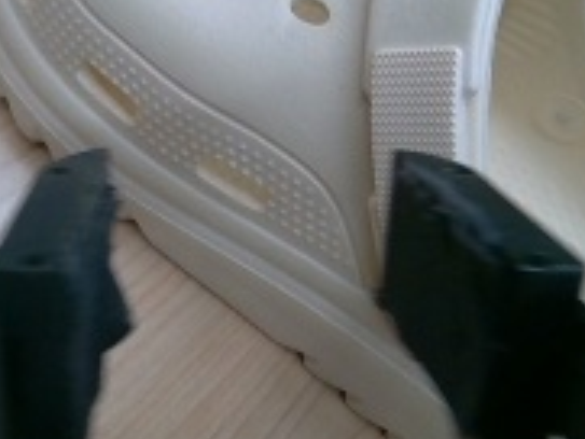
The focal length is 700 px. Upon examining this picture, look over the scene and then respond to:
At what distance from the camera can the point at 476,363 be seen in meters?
0.083

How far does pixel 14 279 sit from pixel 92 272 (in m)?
0.012

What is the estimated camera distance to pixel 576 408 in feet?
0.265

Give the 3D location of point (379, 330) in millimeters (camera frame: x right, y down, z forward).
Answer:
(19, 25, 167)

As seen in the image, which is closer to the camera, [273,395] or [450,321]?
[450,321]

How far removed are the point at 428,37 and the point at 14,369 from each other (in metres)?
0.090

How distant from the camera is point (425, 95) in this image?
119 millimetres

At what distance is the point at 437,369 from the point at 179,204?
0.089 meters

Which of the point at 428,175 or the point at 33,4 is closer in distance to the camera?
the point at 428,175

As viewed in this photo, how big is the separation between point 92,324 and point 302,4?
95 millimetres

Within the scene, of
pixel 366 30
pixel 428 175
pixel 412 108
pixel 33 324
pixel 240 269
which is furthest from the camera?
pixel 240 269

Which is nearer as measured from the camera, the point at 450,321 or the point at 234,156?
the point at 450,321

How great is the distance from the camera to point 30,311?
0.072 m

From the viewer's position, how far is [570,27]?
7.24 inches

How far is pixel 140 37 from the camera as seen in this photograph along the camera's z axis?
0.148 meters

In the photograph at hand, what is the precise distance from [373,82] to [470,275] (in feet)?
0.203

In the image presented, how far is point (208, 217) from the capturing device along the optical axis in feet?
0.543

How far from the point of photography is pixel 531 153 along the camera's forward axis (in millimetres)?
203

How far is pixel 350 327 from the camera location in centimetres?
16.9

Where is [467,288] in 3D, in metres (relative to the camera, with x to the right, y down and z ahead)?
(0.020, 0.008, 0.086)

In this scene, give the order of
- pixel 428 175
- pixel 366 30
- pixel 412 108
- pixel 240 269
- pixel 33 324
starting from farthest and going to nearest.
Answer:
1. pixel 240 269
2. pixel 366 30
3. pixel 412 108
4. pixel 428 175
5. pixel 33 324

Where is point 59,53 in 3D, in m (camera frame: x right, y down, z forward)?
(-0.055, -0.039, 0.158)

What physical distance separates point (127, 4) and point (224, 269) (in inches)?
2.69
